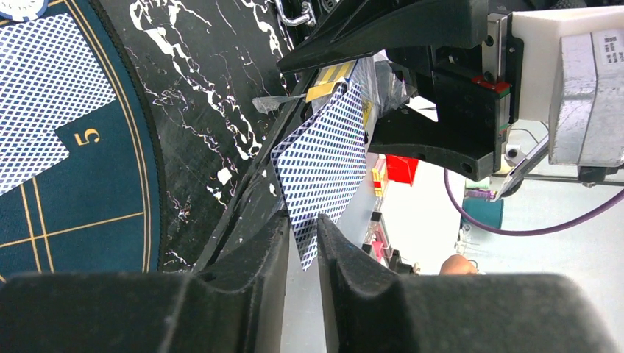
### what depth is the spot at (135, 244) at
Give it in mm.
279

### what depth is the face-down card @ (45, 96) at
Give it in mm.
209

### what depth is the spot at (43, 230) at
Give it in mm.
216

